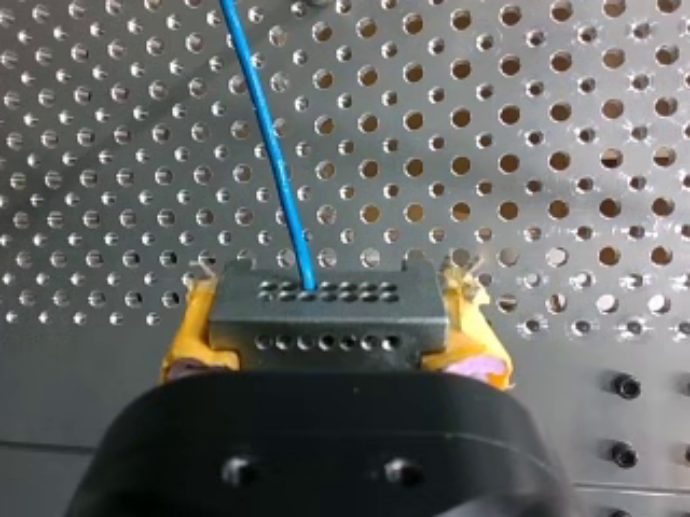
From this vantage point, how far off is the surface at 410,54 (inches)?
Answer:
Roughly 11.1 in
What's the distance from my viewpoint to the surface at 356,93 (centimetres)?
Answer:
Roughly 28.7 cm
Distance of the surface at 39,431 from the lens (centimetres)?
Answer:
Roughly 33.8 cm
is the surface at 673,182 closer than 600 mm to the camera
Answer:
Yes
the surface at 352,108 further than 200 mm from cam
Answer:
Yes
